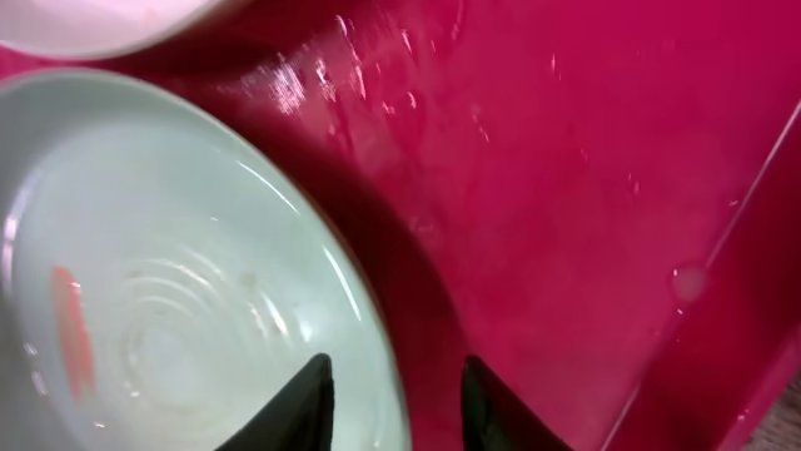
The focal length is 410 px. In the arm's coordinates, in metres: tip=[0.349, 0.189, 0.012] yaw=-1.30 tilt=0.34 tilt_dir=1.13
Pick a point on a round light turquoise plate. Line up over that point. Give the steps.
Round light turquoise plate: pixel (188, 312)
Going straight down, the gripper lands at: (415, 332)
Error right in the picture: about -0.080 m
Error up in the picture: about -0.006 m (measured parallel to the ground, though from here the point appears above the landing spot)
Picture right, in the arm's axes = (cos(yaw), sin(yaw)) = (cos(-1.30), sin(-1.30)) = (0.267, -0.964)
Picture up, in the arm's axes = (-sin(yaw), cos(yaw)) = (0.964, 0.267)
Move = error right * picture right + error up * picture up = -0.080 * (0.267, -0.964) + (-0.006) * (0.964, 0.267) = (-0.027, 0.076) m
Goal = tip + move = (0.349, 0.189) + (-0.027, 0.076) = (0.322, 0.265) m
Length of the move = sqrt((-0.027)^2 + 0.076^2) = 0.081 m
Already lined up (within 0.02 m)? 0.081 >= 0.02, so no
